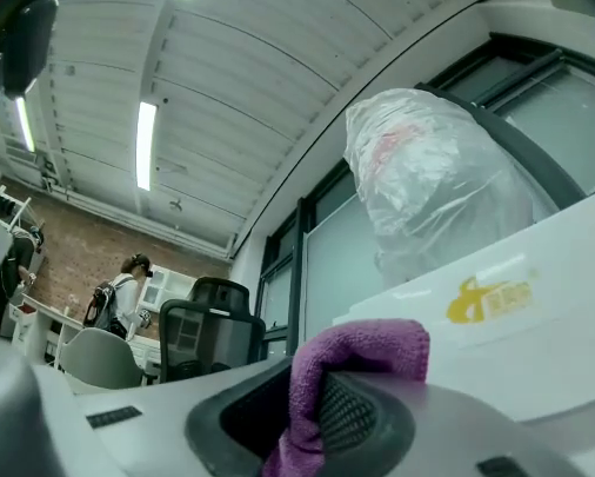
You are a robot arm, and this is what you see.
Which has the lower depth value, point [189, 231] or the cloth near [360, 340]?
The cloth near [360, 340]
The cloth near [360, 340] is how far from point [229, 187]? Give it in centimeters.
258.2 centimeters
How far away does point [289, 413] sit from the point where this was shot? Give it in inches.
2.9 inches
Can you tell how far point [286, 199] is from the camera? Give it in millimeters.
2222 millimeters
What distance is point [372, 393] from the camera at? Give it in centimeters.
4.9 centimeters
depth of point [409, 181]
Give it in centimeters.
19.9 centimeters
